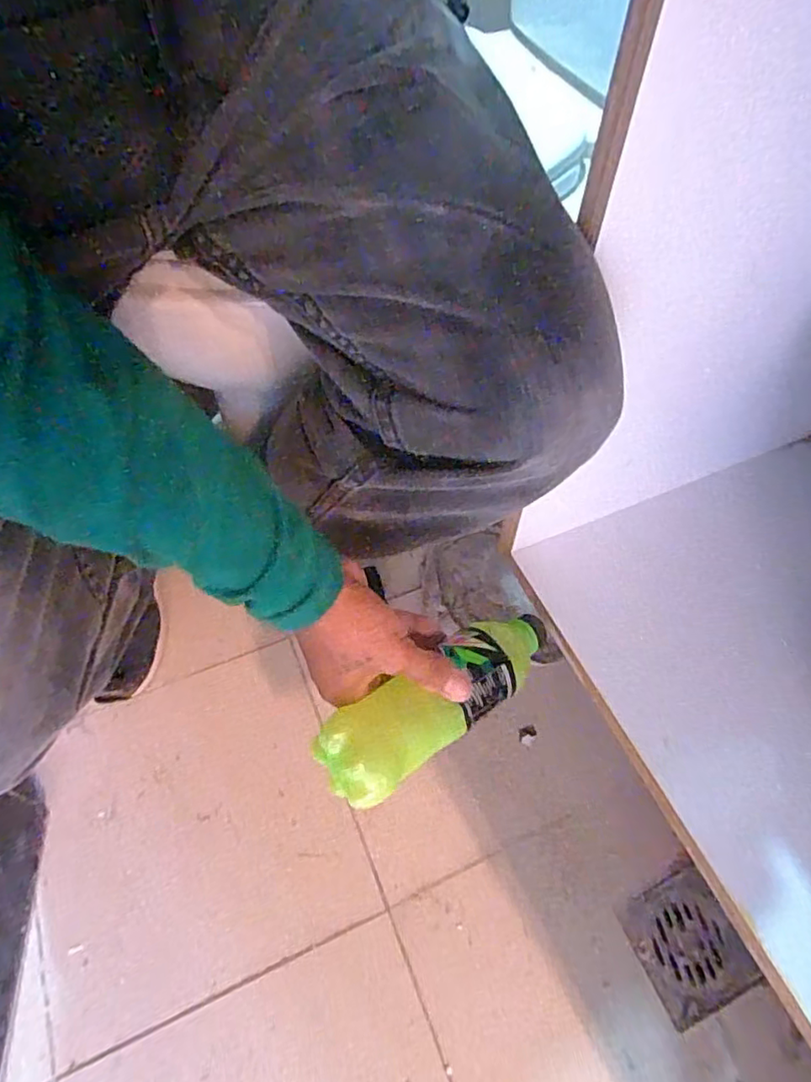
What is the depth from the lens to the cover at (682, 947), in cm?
55.1
